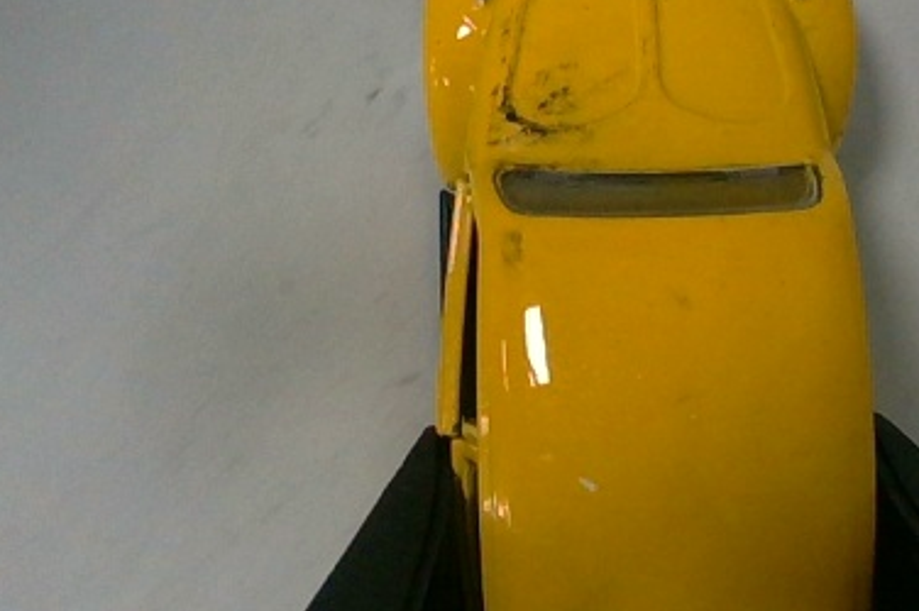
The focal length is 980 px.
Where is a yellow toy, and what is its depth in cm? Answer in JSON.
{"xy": [658, 382], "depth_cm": 7.9}
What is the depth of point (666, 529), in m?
0.08
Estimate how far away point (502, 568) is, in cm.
7.8
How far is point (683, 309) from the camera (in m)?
0.08
